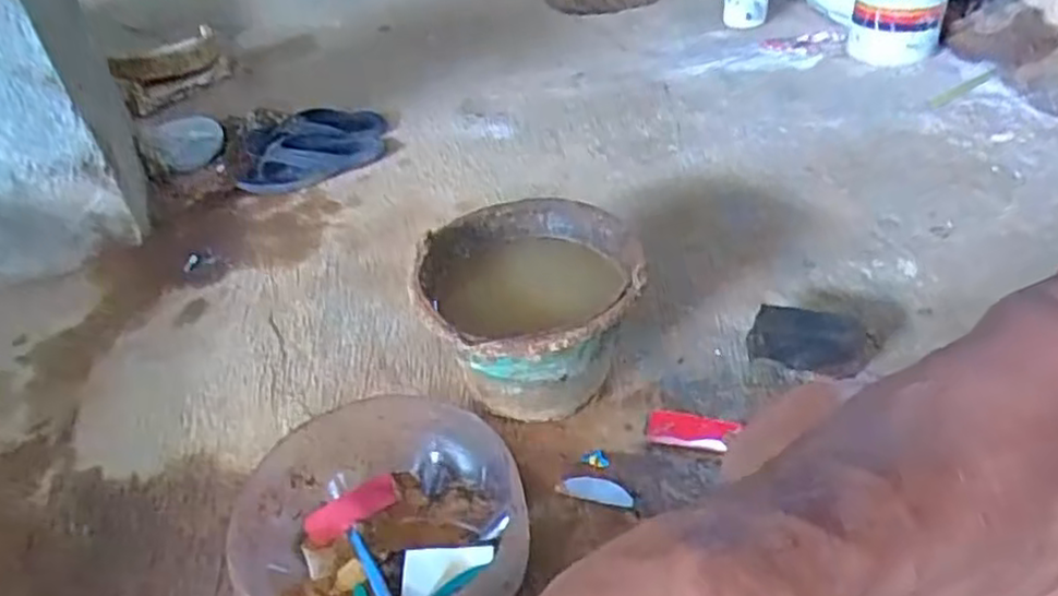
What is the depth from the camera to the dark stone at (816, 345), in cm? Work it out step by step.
Opposite edges: (747, 333), (869, 355)
True size parallel to the image plane ~ 14.7 cm
Size in pixels = sqrt((869 - 747)**2 + (355 - 333)**2) = 124 px
Focal length ~ 760 px
Distance from the camera = focal length * true size / size in pixels = 760 * 14.7 / 124 = 90.1 cm
